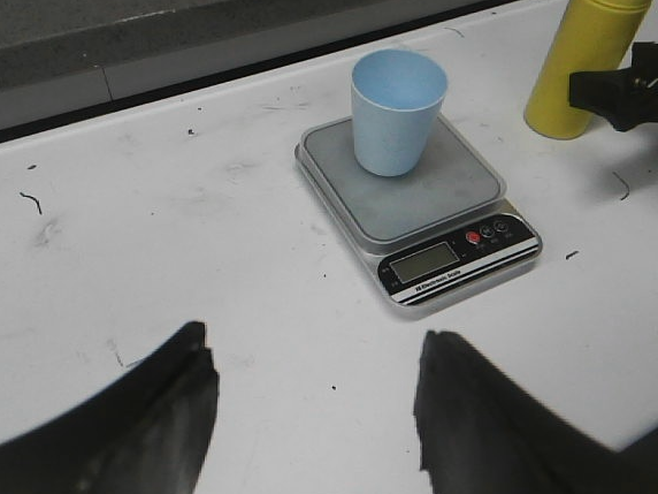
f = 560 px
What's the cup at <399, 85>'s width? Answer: 6.6 cm
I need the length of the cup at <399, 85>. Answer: 10.0 cm
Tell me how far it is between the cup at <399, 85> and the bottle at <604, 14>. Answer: 18.0 cm
